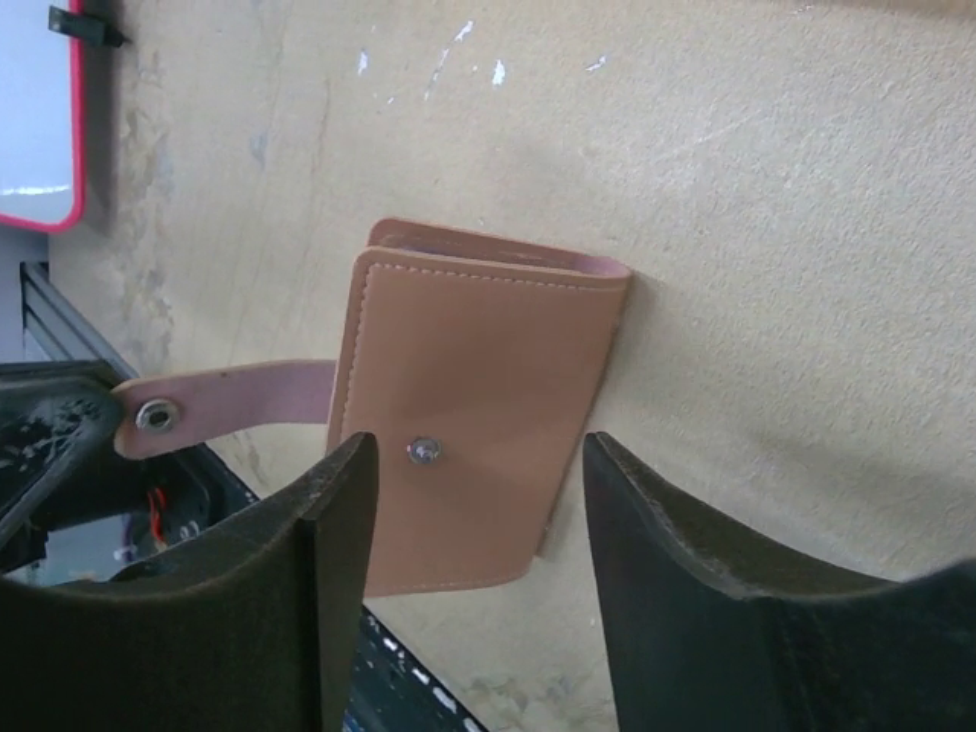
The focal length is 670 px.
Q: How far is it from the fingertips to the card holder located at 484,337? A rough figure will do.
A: That's about 3 centimeters.
